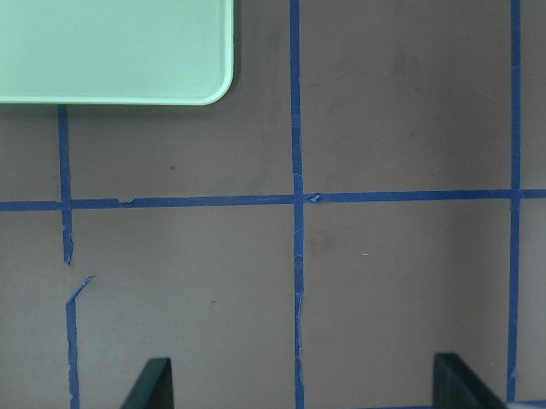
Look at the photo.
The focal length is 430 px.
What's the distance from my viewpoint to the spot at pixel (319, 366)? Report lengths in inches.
Approx. 18.4 in

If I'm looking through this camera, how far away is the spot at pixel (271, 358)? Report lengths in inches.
Approx. 18.3 in

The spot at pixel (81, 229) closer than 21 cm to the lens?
No

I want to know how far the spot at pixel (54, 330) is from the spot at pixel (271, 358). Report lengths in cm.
Approx. 23.3 cm

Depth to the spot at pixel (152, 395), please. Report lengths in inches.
Approx. 4.8 in

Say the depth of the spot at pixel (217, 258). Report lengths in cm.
Approx. 45.6 cm

